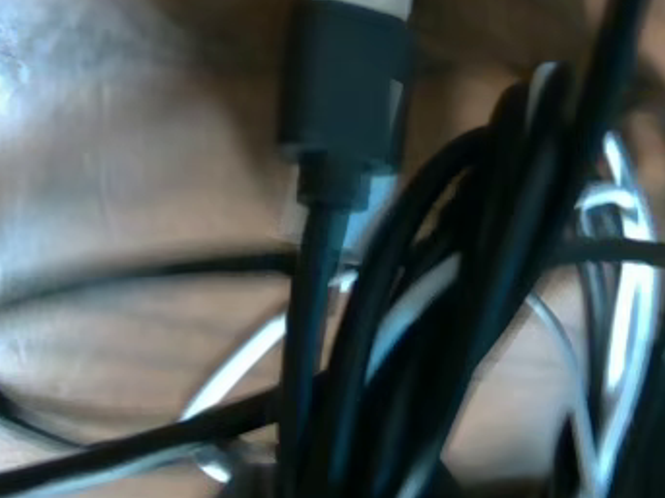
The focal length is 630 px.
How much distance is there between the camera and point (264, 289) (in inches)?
5.05

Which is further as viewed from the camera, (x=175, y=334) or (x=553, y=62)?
(x=175, y=334)

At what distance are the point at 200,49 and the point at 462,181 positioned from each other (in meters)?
0.042

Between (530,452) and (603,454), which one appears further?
(530,452)

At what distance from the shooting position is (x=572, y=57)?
4.17 inches

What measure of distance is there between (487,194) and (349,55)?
29 millimetres

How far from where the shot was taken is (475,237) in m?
0.089

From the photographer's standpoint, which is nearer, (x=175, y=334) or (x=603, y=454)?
(x=175, y=334)

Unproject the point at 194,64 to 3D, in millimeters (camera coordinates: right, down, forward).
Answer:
(-18, -25, 84)

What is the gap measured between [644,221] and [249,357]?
0.097m

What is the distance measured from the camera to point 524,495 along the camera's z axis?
335 millimetres

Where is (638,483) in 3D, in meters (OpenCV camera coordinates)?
(0.075, 0.058, 0.153)

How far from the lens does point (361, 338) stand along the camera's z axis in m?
0.080

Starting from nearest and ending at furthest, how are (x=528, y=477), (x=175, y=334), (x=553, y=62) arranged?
(x=553, y=62)
(x=175, y=334)
(x=528, y=477)

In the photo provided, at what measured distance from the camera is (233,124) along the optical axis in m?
0.094

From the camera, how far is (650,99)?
0.404ft

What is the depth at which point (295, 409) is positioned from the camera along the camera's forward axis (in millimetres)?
77

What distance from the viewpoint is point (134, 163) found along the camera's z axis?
0.306 feet

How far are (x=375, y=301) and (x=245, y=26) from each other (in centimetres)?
4.0

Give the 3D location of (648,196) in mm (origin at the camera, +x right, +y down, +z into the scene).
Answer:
(75, -12, 149)

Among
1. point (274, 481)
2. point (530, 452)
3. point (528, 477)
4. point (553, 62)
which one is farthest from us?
point (528, 477)

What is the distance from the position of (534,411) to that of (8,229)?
0.692 feet

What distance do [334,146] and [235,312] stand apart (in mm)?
60
